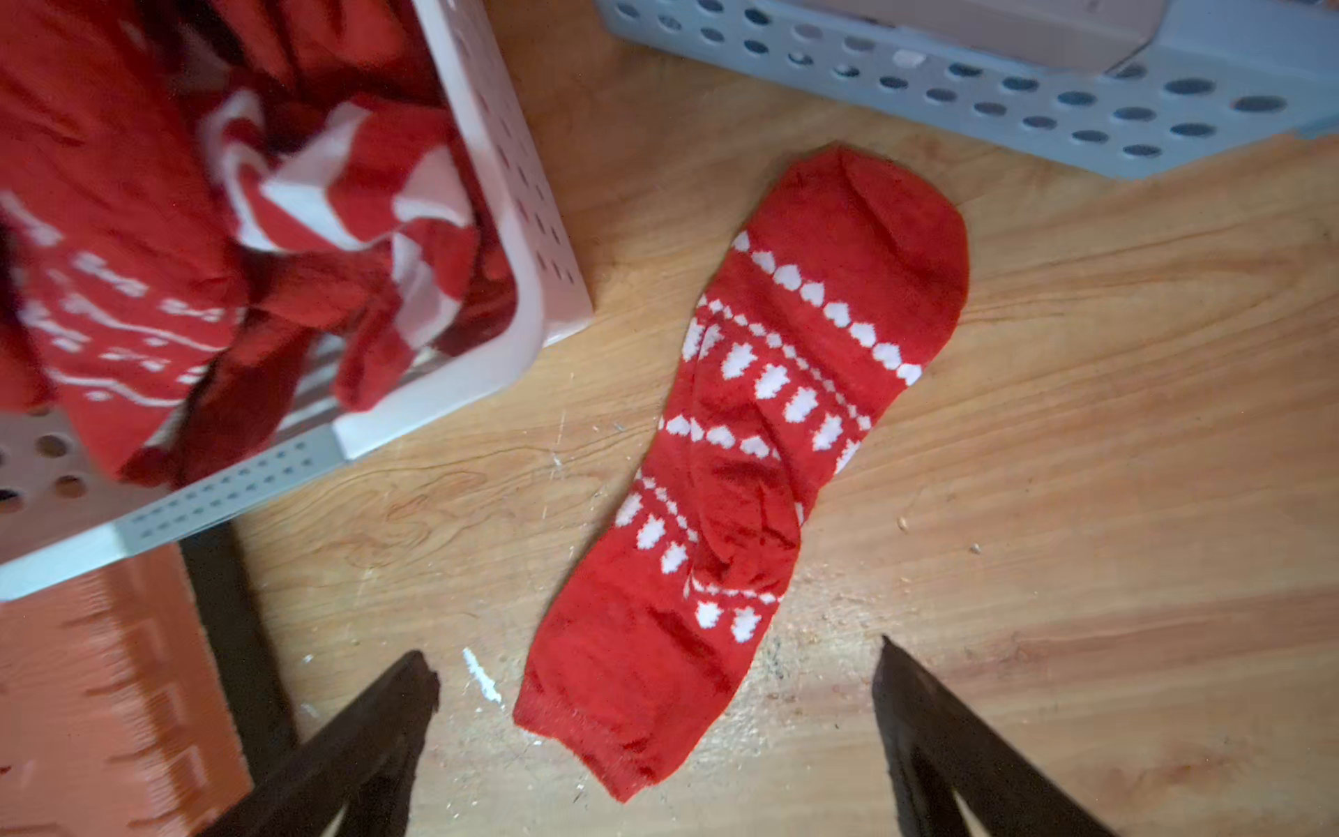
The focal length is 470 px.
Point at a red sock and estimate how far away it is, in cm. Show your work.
Position in the image: (754, 465)
Endpoints: (565, 747), (912, 172)
Span in the image = sqrt((912 - 565)^2 + (747 - 172)^2) = 672 px
Real span ≈ 25.7 cm
Distance from the camera = focal length * real span / span in the image = 470 * 25.7 / 672 = 18.0 cm
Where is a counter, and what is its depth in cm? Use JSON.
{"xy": [1086, 507], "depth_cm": 17.5}
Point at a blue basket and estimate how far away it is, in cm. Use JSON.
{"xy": [1016, 109], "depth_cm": 13.8}
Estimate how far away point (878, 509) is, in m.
0.186
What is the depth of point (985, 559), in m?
0.182
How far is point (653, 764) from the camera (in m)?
0.200
